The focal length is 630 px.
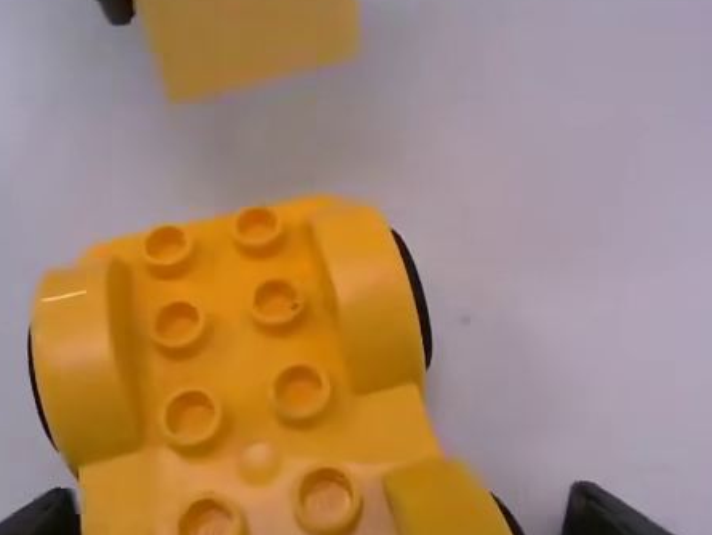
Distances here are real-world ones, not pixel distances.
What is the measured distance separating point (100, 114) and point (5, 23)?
5.9cm

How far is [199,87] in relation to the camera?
98mm

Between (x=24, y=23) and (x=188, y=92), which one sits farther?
(x=24, y=23)

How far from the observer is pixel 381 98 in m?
0.166

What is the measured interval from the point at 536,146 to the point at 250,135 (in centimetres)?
7.0

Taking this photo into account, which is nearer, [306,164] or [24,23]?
[306,164]

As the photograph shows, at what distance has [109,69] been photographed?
0.175 metres

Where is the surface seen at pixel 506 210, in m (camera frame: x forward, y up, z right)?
(0.144, 0.013, 0.034)

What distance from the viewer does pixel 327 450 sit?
0.089 meters

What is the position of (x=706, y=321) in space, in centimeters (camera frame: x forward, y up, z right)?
(12.6, -1.1, 6.9)

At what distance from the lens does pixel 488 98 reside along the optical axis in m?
0.166

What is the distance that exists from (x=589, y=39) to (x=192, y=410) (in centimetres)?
15.2

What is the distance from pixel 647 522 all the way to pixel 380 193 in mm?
90

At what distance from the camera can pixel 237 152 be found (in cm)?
15.5

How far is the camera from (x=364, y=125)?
16.0 cm

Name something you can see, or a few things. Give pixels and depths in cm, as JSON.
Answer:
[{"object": "pale yellow block", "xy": [252, 20], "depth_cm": 9.5}]

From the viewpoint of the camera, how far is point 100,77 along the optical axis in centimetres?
17.3

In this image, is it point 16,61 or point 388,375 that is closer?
point 388,375
